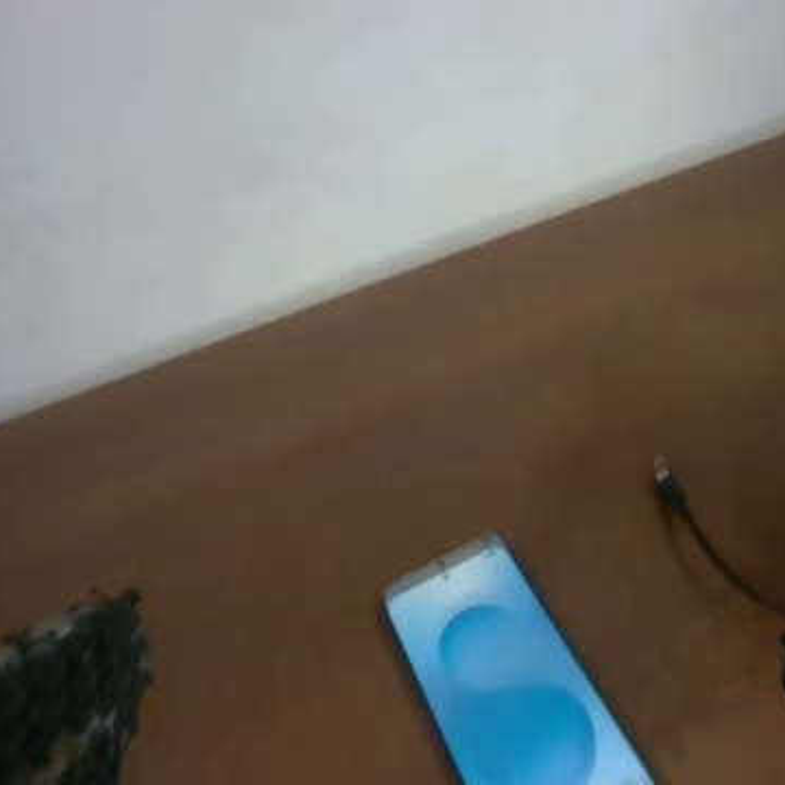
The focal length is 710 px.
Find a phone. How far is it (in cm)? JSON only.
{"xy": [530, 731], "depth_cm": 32.8}
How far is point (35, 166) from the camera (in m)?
0.46
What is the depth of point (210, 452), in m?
0.49
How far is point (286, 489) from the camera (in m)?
0.46
